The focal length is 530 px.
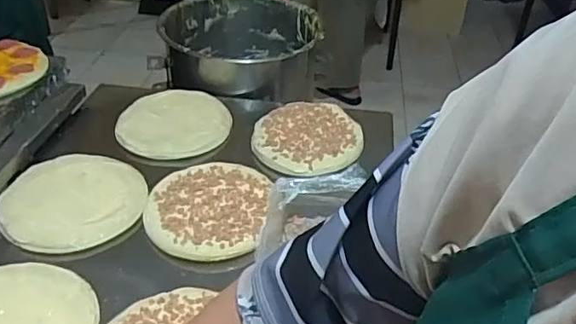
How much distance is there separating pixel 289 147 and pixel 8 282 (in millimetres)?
459

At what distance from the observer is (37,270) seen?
0.710 metres

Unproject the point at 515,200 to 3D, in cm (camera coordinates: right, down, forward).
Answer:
(9.6, 1.6, 22.1)

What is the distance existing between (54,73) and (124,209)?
0.354 metres

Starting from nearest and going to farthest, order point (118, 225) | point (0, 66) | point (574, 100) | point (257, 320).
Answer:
point (574, 100) → point (257, 320) → point (118, 225) → point (0, 66)

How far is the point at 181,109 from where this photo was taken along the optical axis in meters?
1.006

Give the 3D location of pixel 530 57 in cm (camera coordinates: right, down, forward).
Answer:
(11.0, -4.7, 23.7)

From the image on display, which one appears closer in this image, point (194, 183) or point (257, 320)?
point (257, 320)

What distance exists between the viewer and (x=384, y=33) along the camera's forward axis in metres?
2.774

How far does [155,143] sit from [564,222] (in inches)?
31.87

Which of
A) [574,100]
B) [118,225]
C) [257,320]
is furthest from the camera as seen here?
[118,225]

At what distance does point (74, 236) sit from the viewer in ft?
2.454

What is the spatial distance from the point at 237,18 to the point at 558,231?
120.5cm

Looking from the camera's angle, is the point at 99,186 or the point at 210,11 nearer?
the point at 99,186

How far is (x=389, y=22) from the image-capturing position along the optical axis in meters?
2.759

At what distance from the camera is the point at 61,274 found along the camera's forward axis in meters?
0.705

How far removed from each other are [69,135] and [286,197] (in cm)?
41.6

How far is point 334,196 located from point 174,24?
26.86 inches

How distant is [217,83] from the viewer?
108.1cm

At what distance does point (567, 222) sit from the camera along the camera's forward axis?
20.5 centimetres

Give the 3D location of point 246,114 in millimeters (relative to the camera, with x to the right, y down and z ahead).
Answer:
(-83, -96, 1078)

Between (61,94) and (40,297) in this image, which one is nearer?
(40,297)

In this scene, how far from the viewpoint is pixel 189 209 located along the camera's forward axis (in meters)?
0.808
